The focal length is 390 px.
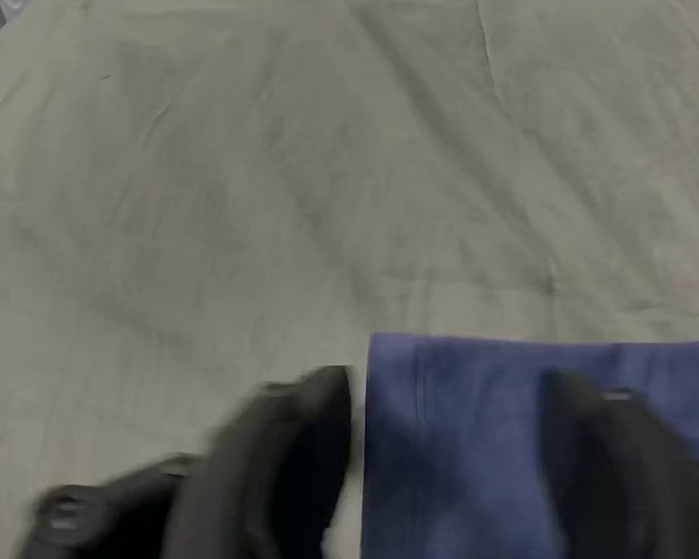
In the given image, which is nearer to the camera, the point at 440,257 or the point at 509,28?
the point at 440,257

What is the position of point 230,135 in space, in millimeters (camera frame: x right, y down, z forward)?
(-62, -68, 182)

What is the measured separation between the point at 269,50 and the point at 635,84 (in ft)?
0.77

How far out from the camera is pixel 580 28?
7.88 inches

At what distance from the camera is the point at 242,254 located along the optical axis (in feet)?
0.50

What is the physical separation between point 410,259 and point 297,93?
11.5cm

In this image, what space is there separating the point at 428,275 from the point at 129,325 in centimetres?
12.1

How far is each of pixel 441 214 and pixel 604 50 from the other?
18.6 centimetres

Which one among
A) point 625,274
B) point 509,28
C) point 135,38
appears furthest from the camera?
point 135,38

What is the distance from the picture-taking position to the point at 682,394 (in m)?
0.11

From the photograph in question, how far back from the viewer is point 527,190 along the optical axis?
0.15 metres

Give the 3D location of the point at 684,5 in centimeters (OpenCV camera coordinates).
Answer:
(33.9, -27.9, 22.1)

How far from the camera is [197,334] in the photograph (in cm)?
14.0

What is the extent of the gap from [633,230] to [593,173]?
0.111 feet

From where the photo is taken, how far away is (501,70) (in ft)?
0.60

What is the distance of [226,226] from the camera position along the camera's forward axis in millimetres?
158

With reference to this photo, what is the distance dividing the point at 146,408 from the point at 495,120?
195 millimetres

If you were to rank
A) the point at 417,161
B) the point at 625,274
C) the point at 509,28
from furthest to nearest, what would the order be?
the point at 509,28, the point at 417,161, the point at 625,274

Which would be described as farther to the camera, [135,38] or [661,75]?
[135,38]

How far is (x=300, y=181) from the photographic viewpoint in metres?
0.16

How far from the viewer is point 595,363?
12.5 cm

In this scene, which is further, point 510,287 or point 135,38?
point 135,38

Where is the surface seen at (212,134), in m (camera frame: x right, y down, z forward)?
(-0.073, -0.070, 0.185)
